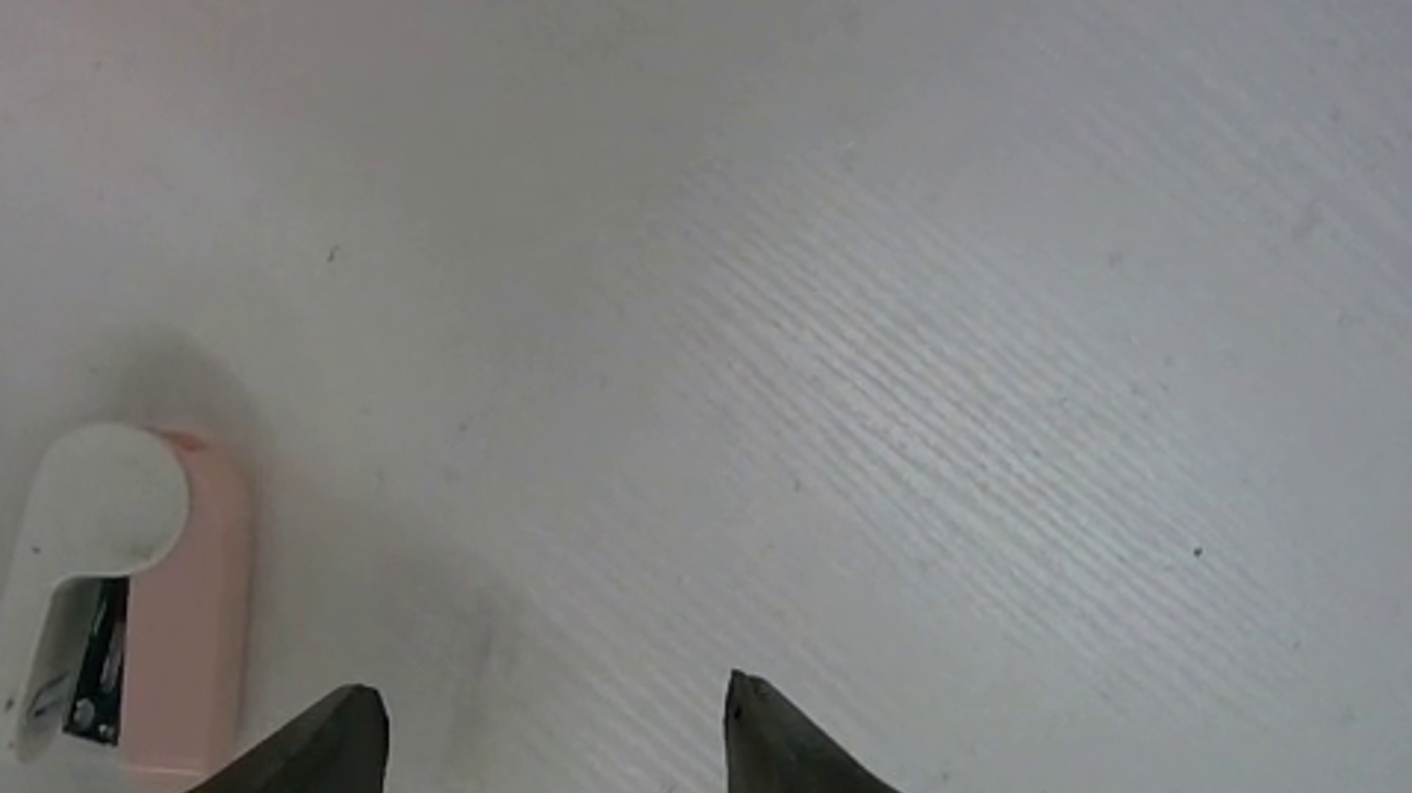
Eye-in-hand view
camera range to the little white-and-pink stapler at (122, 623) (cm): 20.0
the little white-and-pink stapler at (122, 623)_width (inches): 1.6
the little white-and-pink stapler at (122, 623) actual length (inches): 2.2
